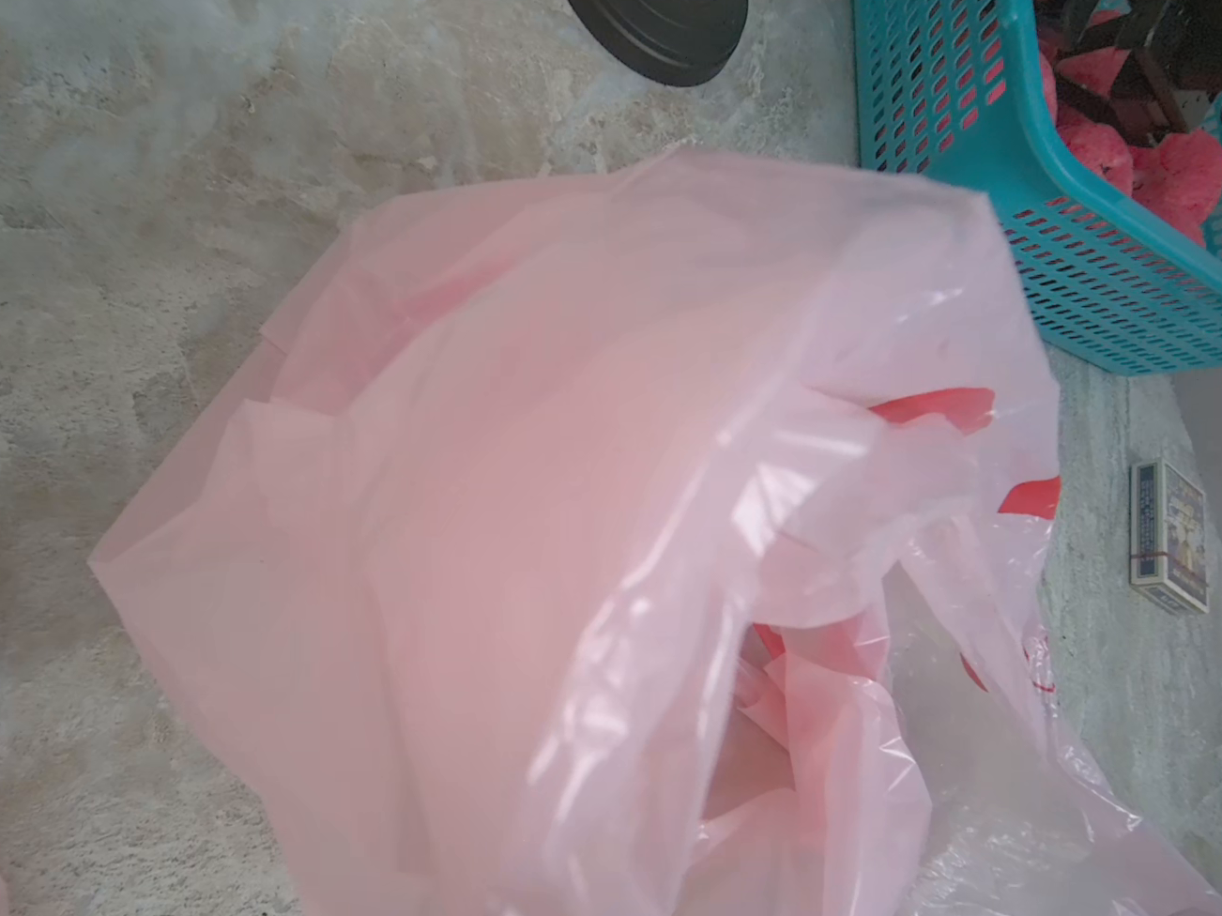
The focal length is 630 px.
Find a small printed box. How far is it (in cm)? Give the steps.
Pixel: (1164, 497)
Edge pixels: (1169, 465), (1169, 609)
Span in the image = 609 - 465 = 144 px
Physical span ~ 9.5 cm
Depth = focal length * physical span / span in the image = 630 * 9.5 / 144 = 41.6 cm
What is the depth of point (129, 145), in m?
0.20
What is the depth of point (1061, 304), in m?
0.37
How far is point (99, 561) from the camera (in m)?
0.18
